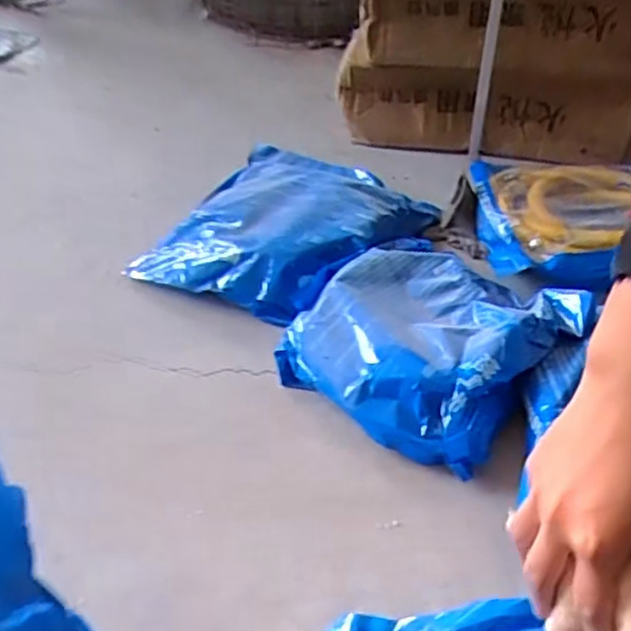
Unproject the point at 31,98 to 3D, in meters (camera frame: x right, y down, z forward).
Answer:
(-0.492, -0.377, 1.187)

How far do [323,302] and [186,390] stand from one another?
15.8 cm

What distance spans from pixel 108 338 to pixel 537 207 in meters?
0.50

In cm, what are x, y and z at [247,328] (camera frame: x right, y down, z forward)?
(-7.2, 1.4, 72.4)

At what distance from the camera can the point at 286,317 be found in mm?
711

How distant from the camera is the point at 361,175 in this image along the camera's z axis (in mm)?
889

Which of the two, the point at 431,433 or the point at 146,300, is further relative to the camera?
the point at 146,300

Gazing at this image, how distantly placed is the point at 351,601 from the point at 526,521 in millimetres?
183

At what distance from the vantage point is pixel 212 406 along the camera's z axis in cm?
63.0

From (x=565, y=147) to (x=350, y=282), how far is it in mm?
461

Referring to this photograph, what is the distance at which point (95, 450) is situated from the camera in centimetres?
58.7

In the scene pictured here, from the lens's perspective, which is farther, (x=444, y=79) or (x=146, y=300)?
(x=444, y=79)

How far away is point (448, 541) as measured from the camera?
0.54m

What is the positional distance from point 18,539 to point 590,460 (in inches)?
10.10

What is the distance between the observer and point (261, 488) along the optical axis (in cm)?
57.0

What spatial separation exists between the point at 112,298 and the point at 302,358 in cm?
23.5

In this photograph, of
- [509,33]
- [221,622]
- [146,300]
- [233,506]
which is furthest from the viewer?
[509,33]

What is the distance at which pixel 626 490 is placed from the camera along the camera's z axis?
1.035 ft

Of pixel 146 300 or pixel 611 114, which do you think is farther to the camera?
pixel 611 114

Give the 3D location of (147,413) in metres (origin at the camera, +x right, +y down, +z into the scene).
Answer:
(-0.151, 0.089, 0.614)

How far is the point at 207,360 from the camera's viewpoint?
68.7 cm

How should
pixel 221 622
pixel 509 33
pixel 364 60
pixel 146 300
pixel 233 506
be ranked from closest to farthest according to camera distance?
pixel 221 622
pixel 233 506
pixel 146 300
pixel 509 33
pixel 364 60

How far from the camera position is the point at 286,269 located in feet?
2.38
